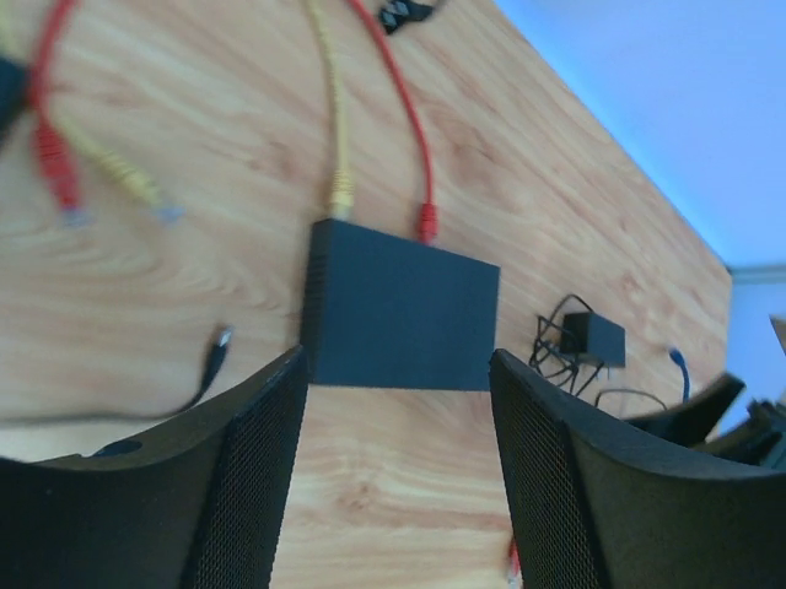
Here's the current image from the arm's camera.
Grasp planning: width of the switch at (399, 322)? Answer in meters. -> Around 0.097 m across.
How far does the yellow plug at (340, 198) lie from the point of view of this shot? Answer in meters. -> The yellow plug at (340, 198) sits about 0.299 m away.
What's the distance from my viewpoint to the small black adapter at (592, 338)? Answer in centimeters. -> The camera is 45.5 cm from the small black adapter at (592, 338).
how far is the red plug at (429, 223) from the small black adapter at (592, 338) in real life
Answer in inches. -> 8.5 in
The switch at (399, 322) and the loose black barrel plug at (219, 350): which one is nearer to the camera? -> Going with the loose black barrel plug.
